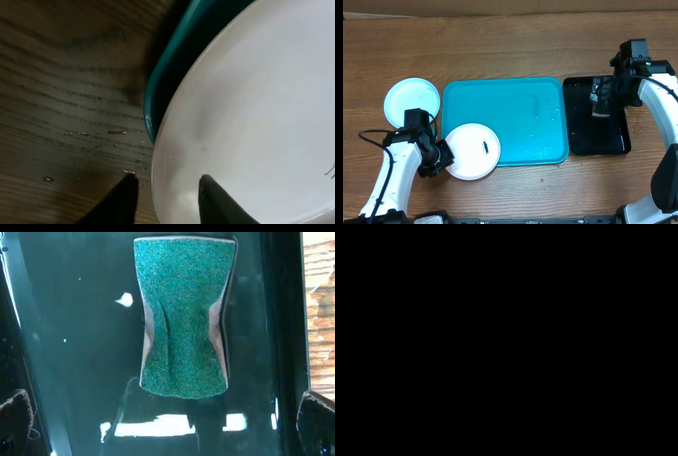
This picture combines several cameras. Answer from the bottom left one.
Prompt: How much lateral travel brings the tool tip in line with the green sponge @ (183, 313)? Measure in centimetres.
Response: Right 1.1 cm

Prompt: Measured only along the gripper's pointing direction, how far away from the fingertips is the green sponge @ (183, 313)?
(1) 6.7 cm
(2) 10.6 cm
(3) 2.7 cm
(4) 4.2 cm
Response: 1

